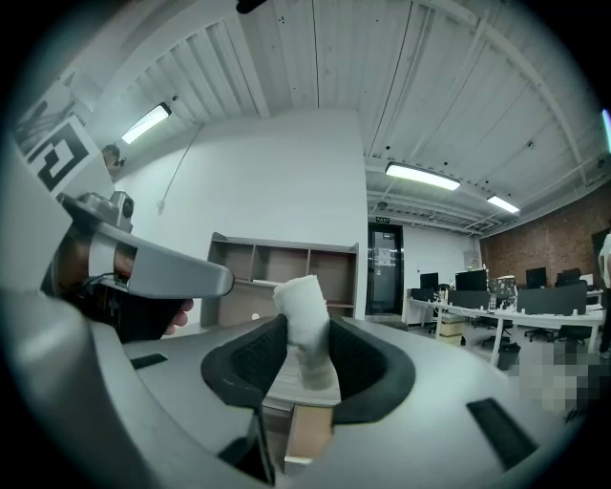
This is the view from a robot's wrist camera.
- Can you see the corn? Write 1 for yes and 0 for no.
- 0
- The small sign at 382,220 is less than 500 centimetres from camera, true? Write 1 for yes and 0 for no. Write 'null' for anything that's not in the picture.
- 1
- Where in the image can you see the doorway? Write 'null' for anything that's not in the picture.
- 384,273
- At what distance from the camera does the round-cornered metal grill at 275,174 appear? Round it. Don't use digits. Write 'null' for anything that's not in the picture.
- null
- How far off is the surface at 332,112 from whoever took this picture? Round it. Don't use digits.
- One hundred twenty centimetres.
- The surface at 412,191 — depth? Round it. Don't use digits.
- Two hundred thirty-seven centimetres.
